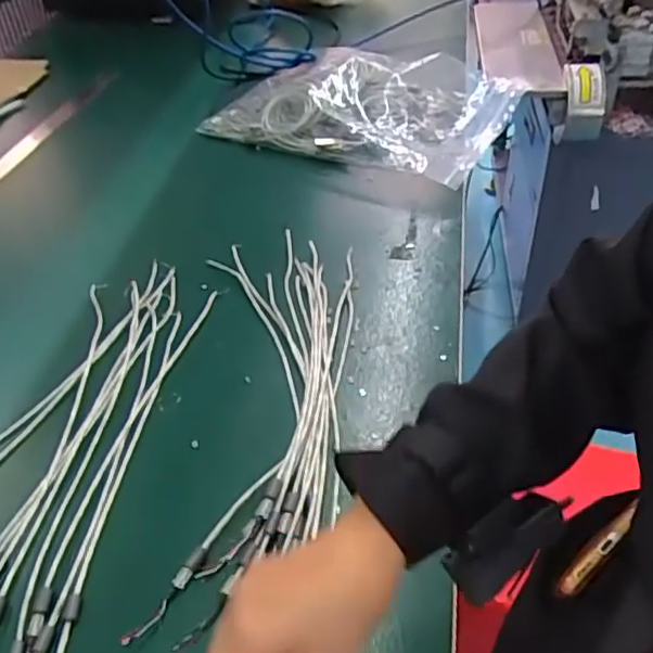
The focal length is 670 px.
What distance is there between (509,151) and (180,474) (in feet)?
5.423

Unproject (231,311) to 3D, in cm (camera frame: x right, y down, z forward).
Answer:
(-11.1, -1.7, 78.2)

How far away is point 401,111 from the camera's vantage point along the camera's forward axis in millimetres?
1095

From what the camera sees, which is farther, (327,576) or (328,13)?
(328,13)

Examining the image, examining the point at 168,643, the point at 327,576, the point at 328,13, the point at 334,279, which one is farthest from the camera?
the point at 328,13

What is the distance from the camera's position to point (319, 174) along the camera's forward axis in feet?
3.360

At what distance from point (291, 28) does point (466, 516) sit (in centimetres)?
115.5

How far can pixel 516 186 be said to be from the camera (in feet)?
5.894

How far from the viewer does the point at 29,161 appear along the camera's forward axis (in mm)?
1180

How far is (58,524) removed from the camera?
57.9 cm

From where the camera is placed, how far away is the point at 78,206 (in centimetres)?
124.4

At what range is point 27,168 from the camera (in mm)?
1190

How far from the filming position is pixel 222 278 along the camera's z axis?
2.747 feet

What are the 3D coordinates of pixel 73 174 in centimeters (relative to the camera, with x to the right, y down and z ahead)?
(-45.3, -27.3, 120.0)

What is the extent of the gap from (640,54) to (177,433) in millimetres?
1093

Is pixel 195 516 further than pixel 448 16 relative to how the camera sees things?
No

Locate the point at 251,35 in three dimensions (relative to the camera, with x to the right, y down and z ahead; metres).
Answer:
(-0.152, -0.587, 1.352)

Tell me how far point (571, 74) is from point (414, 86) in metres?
0.306

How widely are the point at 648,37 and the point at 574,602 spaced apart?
1.163 metres

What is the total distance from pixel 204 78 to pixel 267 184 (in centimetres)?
41.5

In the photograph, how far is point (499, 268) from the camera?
2.037 meters

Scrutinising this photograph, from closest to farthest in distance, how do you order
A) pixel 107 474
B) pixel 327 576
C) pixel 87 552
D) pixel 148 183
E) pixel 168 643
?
1. pixel 327 576
2. pixel 168 643
3. pixel 87 552
4. pixel 107 474
5. pixel 148 183

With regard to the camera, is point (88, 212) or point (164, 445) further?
point (88, 212)
